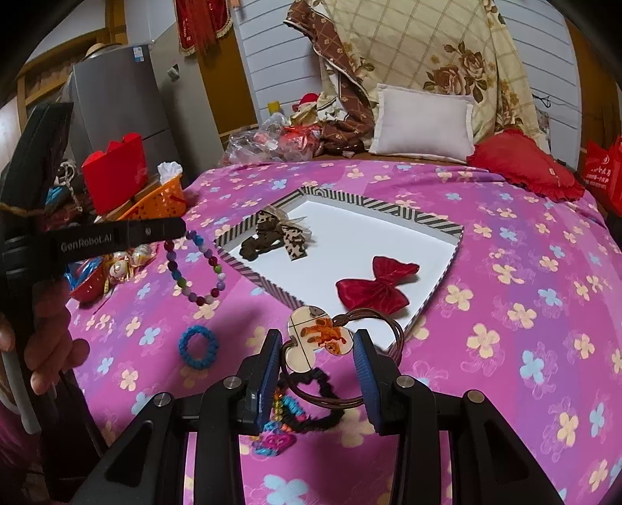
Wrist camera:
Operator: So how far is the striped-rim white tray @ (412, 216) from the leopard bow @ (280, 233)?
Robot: About 21.1cm.
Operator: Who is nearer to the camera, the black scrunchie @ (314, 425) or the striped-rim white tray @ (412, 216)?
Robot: The black scrunchie.
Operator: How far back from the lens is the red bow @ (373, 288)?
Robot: About 25.8cm.
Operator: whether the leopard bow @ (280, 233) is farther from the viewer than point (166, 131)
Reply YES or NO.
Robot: NO.
